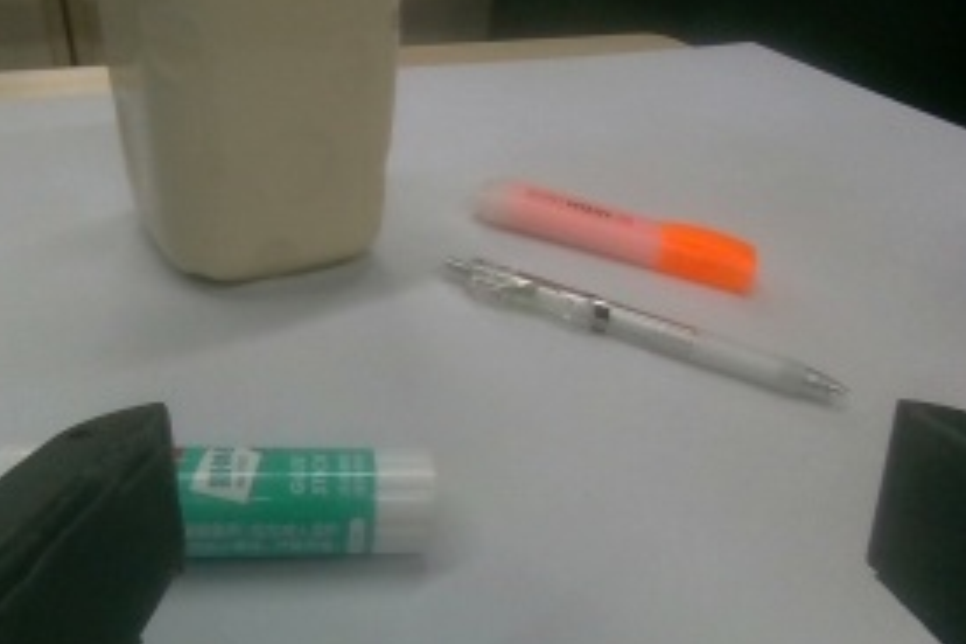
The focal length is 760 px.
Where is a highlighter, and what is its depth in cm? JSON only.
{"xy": [691, 253], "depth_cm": 30.6}
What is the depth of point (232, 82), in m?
0.219
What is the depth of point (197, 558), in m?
0.176
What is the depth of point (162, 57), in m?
0.213
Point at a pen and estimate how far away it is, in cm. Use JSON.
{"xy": [495, 285], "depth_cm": 27.7}
